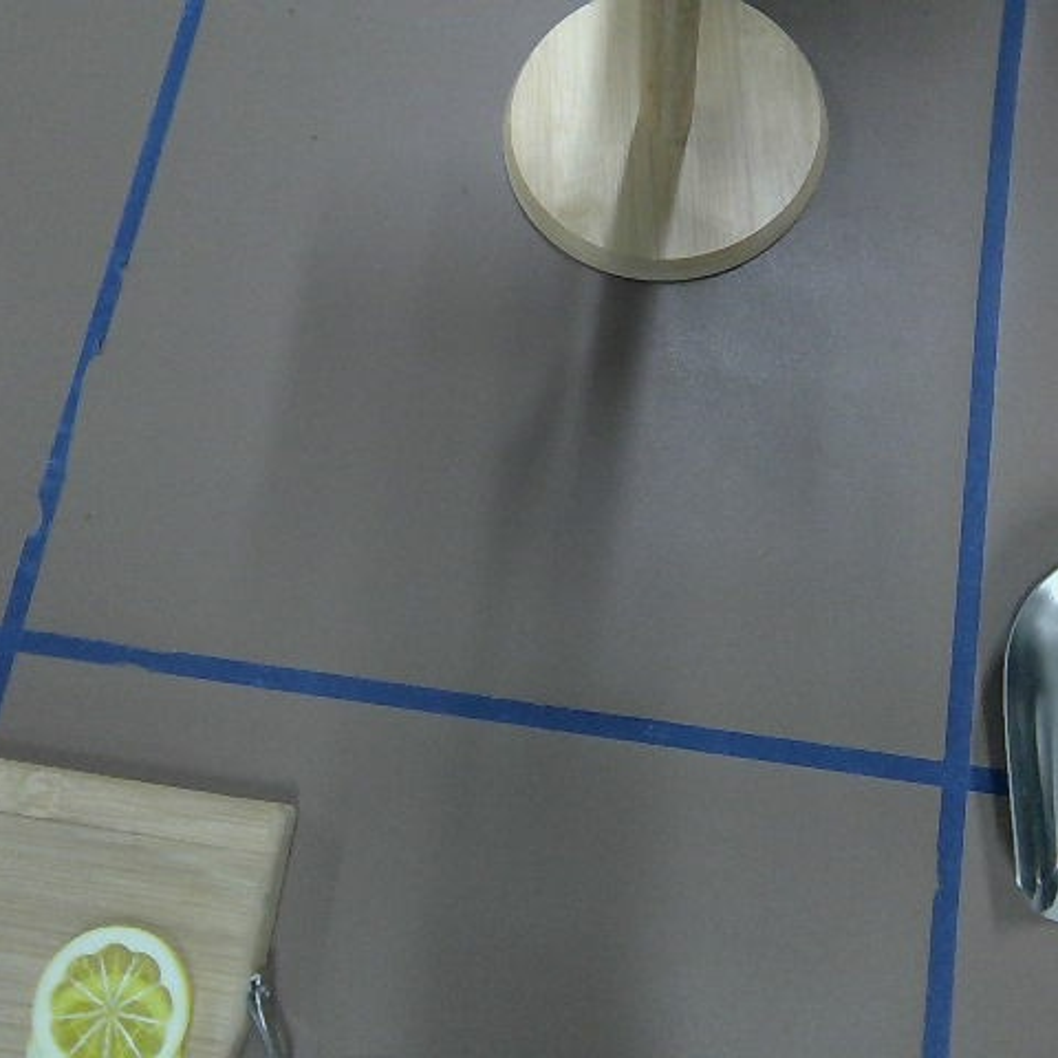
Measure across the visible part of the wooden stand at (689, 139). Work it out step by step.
True size ≈ 14.7 cm
Edge pixels: (505, 139), (825, 139)
Size in pixels = 825 - 505 = 320 px
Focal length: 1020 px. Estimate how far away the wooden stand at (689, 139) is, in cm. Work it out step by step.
Depth = focal length * true size / size in pixels = 1020 * 14.7 / 320 = 46.9 cm
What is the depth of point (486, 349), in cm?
46.0
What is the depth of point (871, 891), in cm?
40.0
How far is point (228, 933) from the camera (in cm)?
38.7
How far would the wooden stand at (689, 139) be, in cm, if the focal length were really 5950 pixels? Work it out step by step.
Depth = focal length * true size / size in pixels = 5950 * 14.7 / 320 = 273.3 cm
